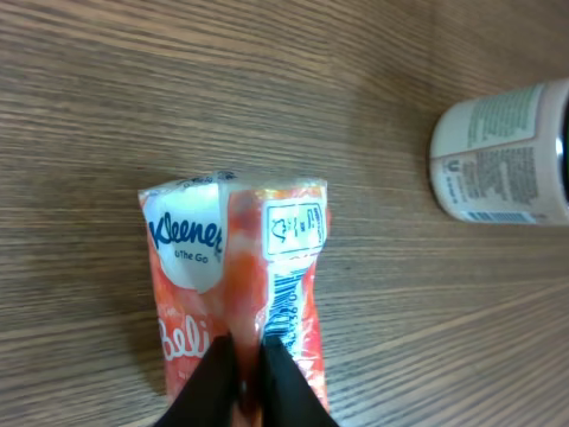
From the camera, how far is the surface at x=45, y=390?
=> About 103 mm
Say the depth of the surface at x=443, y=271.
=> About 226 mm
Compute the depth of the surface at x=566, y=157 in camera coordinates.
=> About 164 mm
